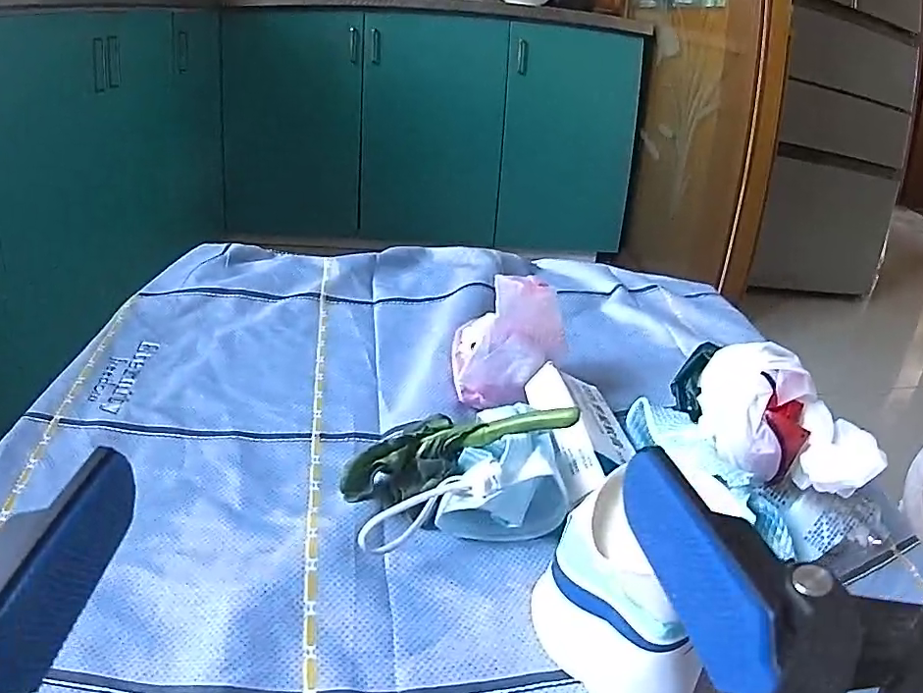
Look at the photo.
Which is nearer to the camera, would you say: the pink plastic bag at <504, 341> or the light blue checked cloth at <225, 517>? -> The light blue checked cloth is nearer the lens.
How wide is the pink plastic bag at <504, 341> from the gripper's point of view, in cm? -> I'd say 4.9 cm.
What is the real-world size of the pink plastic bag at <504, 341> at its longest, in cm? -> Approximately 8.8 cm.
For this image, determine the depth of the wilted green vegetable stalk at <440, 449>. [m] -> 0.276 m, roughly.
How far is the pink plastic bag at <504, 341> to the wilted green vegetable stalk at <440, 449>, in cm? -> ~8.9 cm
